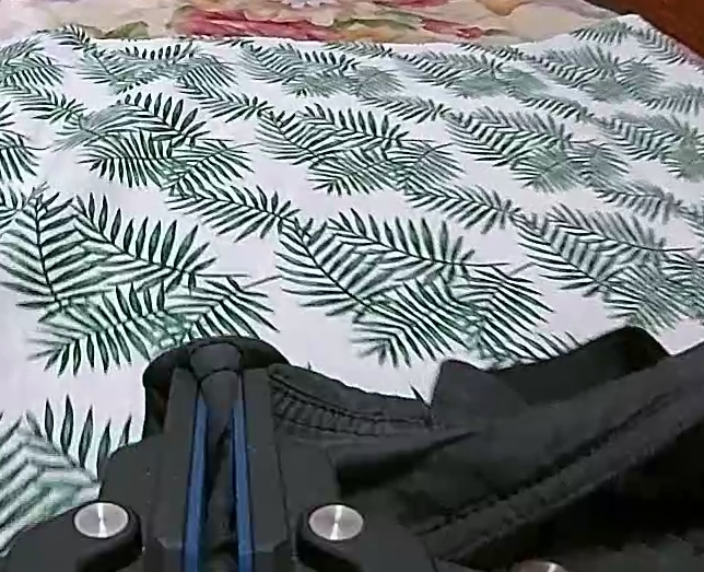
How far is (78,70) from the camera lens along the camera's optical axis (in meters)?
0.692

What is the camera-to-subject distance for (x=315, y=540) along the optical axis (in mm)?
78

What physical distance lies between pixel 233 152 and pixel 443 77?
350mm

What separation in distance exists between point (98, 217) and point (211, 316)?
13.0 cm

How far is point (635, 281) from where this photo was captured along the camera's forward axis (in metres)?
0.517

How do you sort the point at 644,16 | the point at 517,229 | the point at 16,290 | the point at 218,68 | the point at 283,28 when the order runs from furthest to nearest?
the point at 644,16, the point at 283,28, the point at 218,68, the point at 517,229, the point at 16,290

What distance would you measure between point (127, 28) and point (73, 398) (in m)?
0.677

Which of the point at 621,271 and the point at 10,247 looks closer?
the point at 10,247

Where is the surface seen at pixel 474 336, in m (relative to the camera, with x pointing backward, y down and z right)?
(-0.446, 0.034, 0.083)

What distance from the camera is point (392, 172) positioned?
605 mm

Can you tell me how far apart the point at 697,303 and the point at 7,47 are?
0.802m

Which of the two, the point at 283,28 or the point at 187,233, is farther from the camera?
the point at 283,28

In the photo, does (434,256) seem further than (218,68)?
No

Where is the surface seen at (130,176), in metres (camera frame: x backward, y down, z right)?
(-0.524, -0.089, -0.179)

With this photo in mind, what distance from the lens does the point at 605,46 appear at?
923 mm

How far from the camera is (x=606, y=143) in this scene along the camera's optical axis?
28.14 inches

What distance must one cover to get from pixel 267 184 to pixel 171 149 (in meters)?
0.096

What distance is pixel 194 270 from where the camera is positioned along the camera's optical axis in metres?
0.458

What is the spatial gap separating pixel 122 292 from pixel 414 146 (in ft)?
1.124

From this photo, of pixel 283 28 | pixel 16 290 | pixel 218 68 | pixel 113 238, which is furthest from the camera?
pixel 283 28

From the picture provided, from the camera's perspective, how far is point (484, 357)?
43.1 centimetres

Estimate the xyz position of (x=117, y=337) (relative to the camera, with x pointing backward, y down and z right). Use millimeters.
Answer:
(-393, 33, -141)

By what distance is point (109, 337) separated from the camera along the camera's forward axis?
39.2 cm
